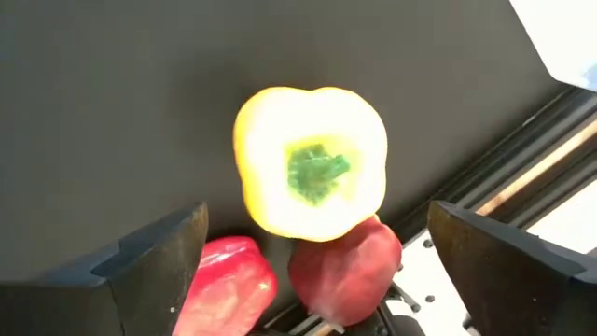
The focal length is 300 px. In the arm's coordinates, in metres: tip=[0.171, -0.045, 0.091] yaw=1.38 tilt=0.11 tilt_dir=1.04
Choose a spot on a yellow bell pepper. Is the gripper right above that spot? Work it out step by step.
Yellow bell pepper: pixel (312, 175)
Spot straight below the gripper: (316, 187)
Gap right in the picture ~ -0.001 m
Gap up in the picture ~ 0.005 m
Picture right, in the arm's axes = (cos(yaw), sin(yaw)) = (cos(1.38), sin(1.38)) = (0.190, 0.982)
Picture up, in the arm's axes = (-sin(yaw), cos(yaw)) = (-0.982, 0.190)
Move = gap right * picture right + gap up * picture up = -0.001 * (0.190, 0.982) + 0.005 * (-0.982, 0.190) = (-0.005, 0.000) m
New position = tip + move = (0.171, -0.045) + (-0.005, 0.000) = (0.166, -0.045) m
Distance to move = sqrt((-0.005)**2 + 0.000**2) = 0.005 m
Lined up (within 0.02 m)? 0.005 < 0.02, so yes
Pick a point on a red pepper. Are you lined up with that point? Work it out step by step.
Red pepper: pixel (224, 289)
Spot straight below the gripper: (316, 187)
Gap right in the picture ~ -0.050 m
Gap up in the picture ~ -0.082 m
Picture right, in the arm's axes = (cos(yaw), sin(yaw)) = (cos(1.38), sin(1.38)) = (0.190, 0.982)
Picture up, in the arm's axes = (-sin(yaw), cos(yaw)) = (-0.982, 0.190)
Move = gap right * picture right + gap up * picture up = -0.050 * (0.190, 0.982) + (-0.082) * (-0.982, 0.190) = (0.071, -0.065) m
New position = tip + move = (0.171, -0.045) + (0.071, -0.065) = (0.242, -0.110) m
Distance to move = sqrt(0.071**2 + (-0.065)**2) = 0.096 m
Lined up (within 0.02 m)? 0.096 >= 0.02, so no
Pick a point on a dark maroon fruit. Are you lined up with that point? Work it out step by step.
Dark maroon fruit: pixel (344, 271)
Spot straight below the gripper: (316, 187)
Gap right in the picture ~ 0.024 m
Gap up in the picture ~ -0.072 m
Picture right, in the arm's axes = (cos(yaw), sin(yaw)) = (cos(1.38), sin(1.38)) = (0.190, 0.982)
Picture up, in the arm's axes = (-sin(yaw), cos(yaw)) = (-0.982, 0.190)
Move = gap right * picture right + gap up * picture up = 0.024 * (0.190, 0.982) + (-0.072) * (-0.982, 0.190) = (0.075, 0.010) m
New position = tip + move = (0.171, -0.045) + (0.075, 0.010) = (0.246, -0.035) m
Distance to move = sqrt(0.075**2 + 0.010**2) = 0.076 m
Lined up (within 0.02 m)? 0.076 >= 0.02, so no
